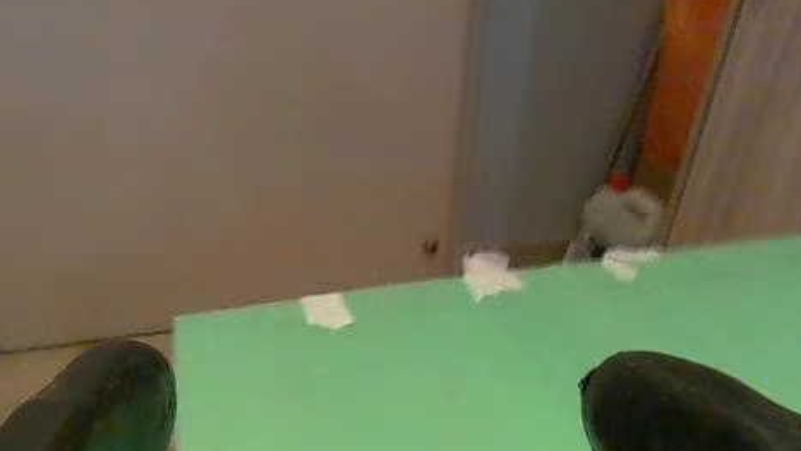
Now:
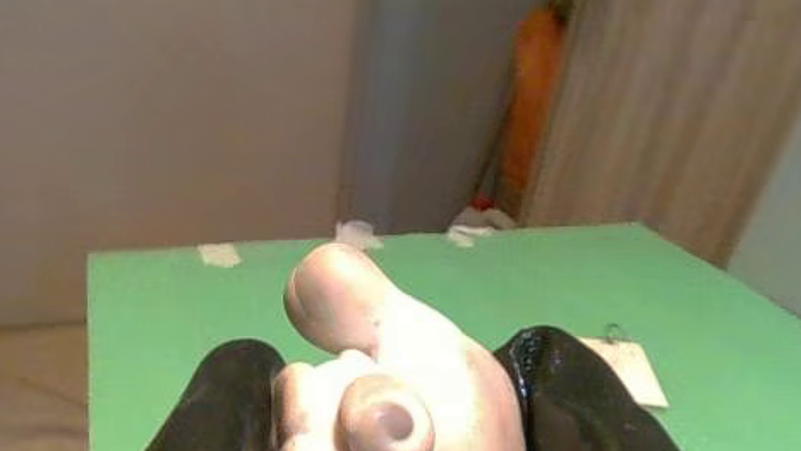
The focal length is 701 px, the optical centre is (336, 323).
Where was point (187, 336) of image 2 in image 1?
[289, 427]
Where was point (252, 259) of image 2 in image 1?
[366, 316]
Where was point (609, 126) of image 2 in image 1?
[796, 93]
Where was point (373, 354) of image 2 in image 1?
moved
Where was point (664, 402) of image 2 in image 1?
out of view
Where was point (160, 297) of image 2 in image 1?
[257, 369]
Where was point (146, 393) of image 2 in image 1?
out of view
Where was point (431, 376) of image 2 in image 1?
out of view
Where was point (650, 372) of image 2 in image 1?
out of view
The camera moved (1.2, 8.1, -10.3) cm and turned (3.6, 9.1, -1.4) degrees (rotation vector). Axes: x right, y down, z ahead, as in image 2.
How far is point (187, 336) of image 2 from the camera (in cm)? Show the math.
Match in image 1: (289, 427)
Lens distortion: small
Without the rotation = (289, 427) rotated by (-3.6, -9.1, 1.4) degrees = (171, 473)
Shift in y = 473 - 336 = 137 px
Pixels from centre = 473 - 323 = 150 px
Depth = (focal length * move down - pixels from centre * move ahead) / shift = (701 * 8.1 - 150 * (-10.3)) / 137 = (5678.1 - (-1545)) / 137 = 7223.1 / 137 = 52.7 cm
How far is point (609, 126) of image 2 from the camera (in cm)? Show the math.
Match in image 1: (796, 93)
Lens distortion: small
Without the rotation = (796, 93) rotated by (-3.6, -9.1, 1.4) degrees = (649, 167)
Shift in y = 167 - 126 = 41 px
Pixels from centre = 167 - 323 = -156 px
Depth = (focal length * move down - pixels from centre * move ahead) / shift = (701 * 8.1 - (-156) * (-10.3)) / 41 = (5678.1 - 1606.8) / 41 = 4071.3 / 41 = 99.3 cm
